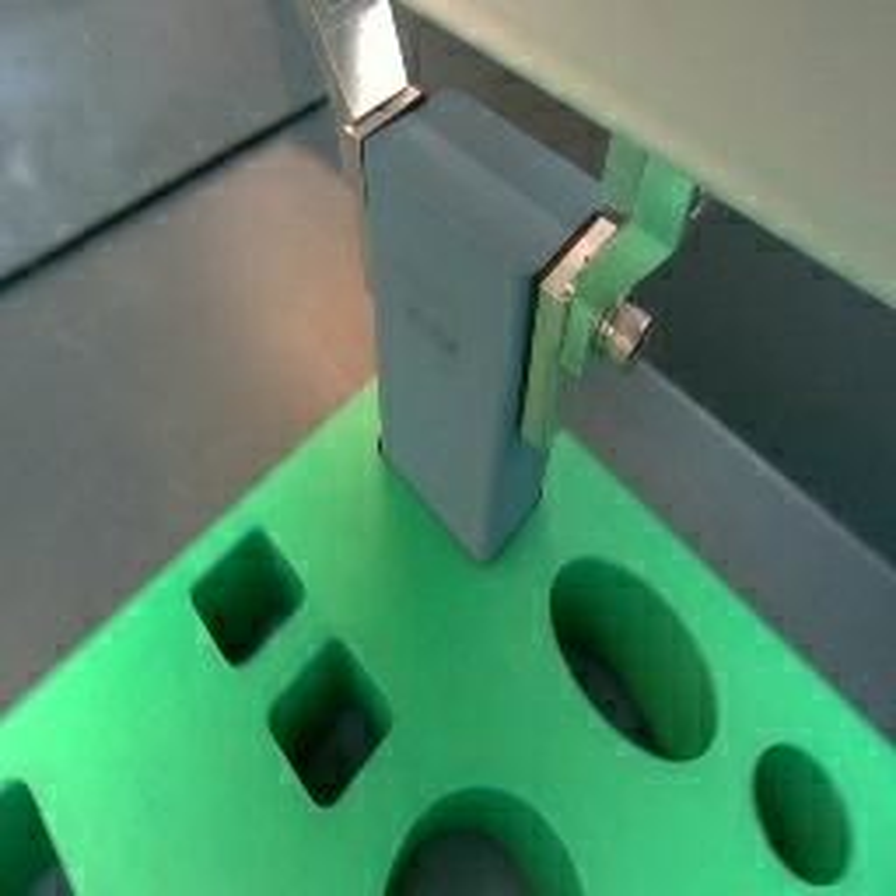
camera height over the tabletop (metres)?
0.205 metres

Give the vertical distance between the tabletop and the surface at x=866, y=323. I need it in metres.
0.063 metres

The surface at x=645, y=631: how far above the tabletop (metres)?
0.032 metres

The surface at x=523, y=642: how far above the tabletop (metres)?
0.049 metres

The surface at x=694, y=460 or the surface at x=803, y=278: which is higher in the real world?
The surface at x=803, y=278

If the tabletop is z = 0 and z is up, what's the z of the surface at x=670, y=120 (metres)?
0.171 metres

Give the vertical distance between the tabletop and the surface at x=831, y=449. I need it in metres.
0.023 metres

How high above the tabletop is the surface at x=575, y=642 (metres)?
0.000 metres

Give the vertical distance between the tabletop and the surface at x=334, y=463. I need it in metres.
0.049 metres

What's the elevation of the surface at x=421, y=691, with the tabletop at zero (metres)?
0.049 metres

